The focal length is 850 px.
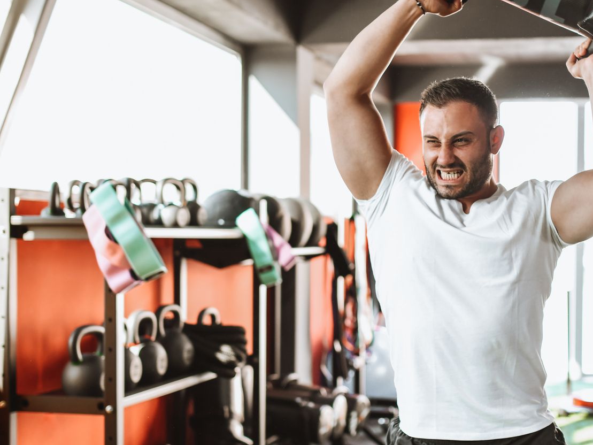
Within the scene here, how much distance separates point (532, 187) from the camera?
5.43 feet

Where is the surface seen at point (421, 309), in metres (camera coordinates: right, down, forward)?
(0.24, 0.17, 1.62)

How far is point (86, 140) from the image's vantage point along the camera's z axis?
3558 mm

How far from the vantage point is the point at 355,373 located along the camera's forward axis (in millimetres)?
5292

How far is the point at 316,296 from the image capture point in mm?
5804

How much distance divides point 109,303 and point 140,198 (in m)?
0.49

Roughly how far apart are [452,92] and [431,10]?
0.53 feet

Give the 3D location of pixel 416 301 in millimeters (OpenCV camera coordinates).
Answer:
(233, 153, 1624)

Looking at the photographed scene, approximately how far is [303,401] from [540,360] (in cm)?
268

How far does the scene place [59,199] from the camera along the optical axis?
291cm

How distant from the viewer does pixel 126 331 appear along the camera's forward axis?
313 cm

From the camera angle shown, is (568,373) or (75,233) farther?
(568,373)

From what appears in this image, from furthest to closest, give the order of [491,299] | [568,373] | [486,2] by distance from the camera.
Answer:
[568,373]
[486,2]
[491,299]

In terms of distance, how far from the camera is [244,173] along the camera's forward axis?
207 inches

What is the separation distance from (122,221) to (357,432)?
109 inches

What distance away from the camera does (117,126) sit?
3.77 metres

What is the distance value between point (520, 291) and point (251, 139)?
3815 millimetres

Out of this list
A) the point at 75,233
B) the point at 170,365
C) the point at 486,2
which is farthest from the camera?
the point at 486,2

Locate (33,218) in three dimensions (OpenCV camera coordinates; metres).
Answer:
(-0.79, -0.01, 2.67)

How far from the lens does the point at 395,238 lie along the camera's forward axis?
5.50 feet

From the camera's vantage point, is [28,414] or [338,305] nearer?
[28,414]

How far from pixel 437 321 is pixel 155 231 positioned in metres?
1.48

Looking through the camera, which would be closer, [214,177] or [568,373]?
[214,177]
